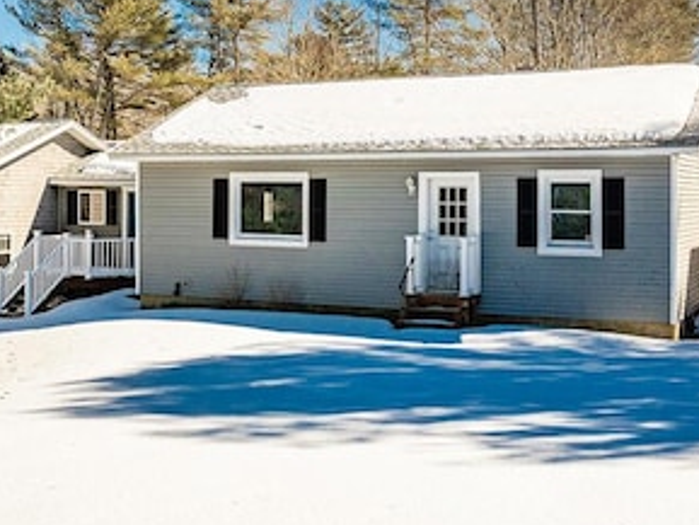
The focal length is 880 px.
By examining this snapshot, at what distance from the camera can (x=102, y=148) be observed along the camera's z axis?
21238 millimetres

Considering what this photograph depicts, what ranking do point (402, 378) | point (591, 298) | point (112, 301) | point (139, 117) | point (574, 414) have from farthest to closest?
point (139, 117) > point (112, 301) > point (591, 298) > point (402, 378) > point (574, 414)

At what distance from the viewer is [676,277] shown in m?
12.4

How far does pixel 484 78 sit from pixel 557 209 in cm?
416

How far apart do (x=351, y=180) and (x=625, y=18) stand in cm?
1594

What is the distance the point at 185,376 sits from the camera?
8.90m

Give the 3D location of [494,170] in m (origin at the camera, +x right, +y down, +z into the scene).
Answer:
(2.07, -1.35, 12.95)

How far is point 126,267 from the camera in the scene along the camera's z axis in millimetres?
17775

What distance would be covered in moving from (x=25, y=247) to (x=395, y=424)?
1319 cm

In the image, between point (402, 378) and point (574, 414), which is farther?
point (402, 378)

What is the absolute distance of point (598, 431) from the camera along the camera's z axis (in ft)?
21.4

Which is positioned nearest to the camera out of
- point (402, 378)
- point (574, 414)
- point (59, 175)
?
point (574, 414)

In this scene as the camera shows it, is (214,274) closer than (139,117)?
Yes

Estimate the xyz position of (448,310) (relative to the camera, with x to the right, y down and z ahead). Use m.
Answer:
(1.37, 0.65, 12.77)

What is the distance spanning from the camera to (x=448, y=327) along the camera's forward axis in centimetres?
1264

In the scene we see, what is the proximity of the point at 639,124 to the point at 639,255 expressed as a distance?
5.88ft

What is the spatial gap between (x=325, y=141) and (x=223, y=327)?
3457 mm

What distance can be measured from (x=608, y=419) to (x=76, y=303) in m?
11.6

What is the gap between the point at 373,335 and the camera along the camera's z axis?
1193 cm

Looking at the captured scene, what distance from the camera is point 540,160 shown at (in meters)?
12.7

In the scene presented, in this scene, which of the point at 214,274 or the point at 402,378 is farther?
the point at 214,274

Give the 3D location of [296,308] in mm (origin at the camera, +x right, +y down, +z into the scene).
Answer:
(-867, 705, 14101)

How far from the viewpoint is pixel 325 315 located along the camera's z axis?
537 inches
